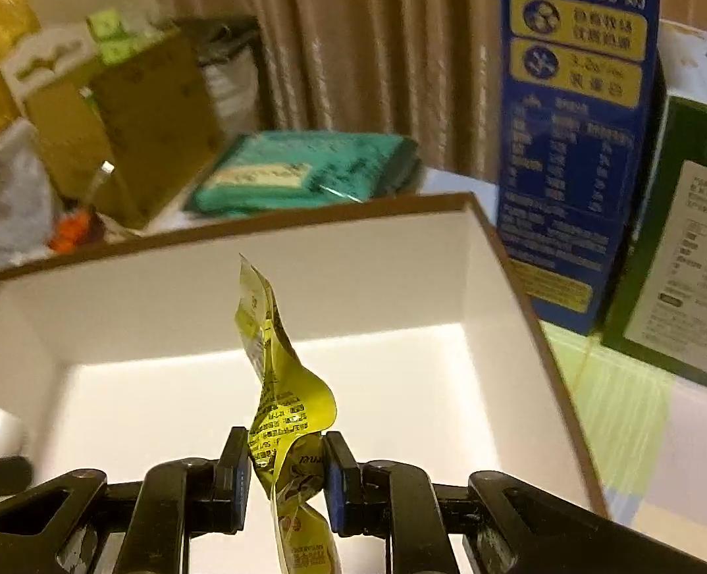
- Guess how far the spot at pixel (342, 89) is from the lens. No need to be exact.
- About 145 centimeters
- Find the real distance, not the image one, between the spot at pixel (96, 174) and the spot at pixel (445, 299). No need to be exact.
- About 96 centimeters
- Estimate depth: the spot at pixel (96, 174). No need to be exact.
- About 100 centimeters
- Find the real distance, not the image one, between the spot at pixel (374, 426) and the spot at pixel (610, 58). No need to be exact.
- About 27 centimeters
